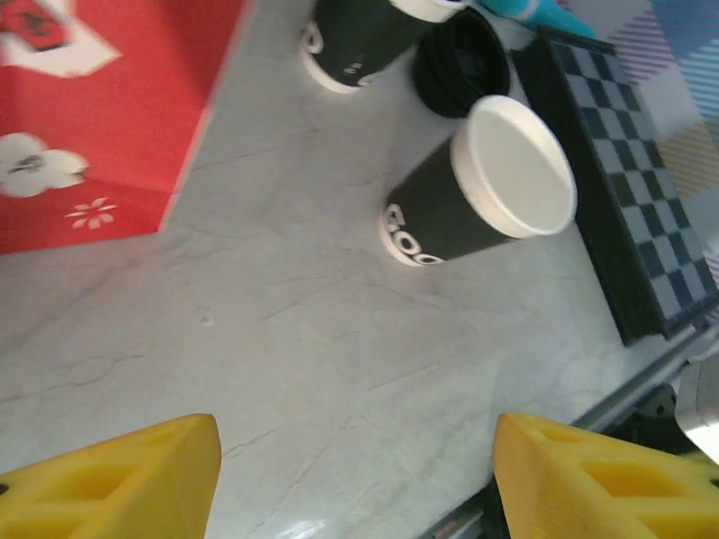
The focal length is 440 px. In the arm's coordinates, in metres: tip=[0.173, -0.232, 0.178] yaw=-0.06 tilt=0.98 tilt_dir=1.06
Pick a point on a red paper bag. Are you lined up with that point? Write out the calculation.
Red paper bag: pixel (101, 112)
Spot straight below the gripper: (178, 444)
Error right in the picture ≈ -0.061 m
Error up in the picture ≈ 0.103 m
Picture right, in the arm's axes = (cos(yaw), sin(yaw)) = (cos(-0.06), sin(-0.06)) = (0.998, -0.060)
Picture up, in the arm's axes = (-sin(yaw), cos(yaw)) = (0.060, 0.998)
Move = error right × picture right + error up × picture up = -0.061 × (0.998, -0.060) + 0.103 × (0.060, 0.998) = (-0.055, 0.106) m
Target = tip + move = (0.173, -0.232) + (-0.055, 0.106) = (0.118, -0.126) m
Distance to move = √((-0.055)² + 0.106²) = 0.119 m
Lined up (within 0.02 m)? 0.119 ≥ 0.02, so no
